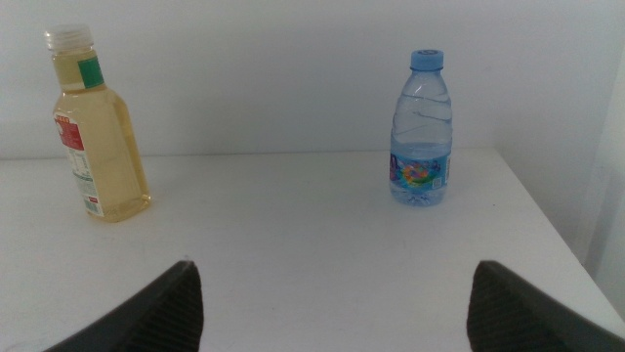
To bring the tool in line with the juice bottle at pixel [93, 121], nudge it left.
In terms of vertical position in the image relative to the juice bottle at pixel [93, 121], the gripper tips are further down.
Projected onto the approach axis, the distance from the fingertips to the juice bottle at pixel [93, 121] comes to 33.4 cm.
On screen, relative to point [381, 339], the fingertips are higher.
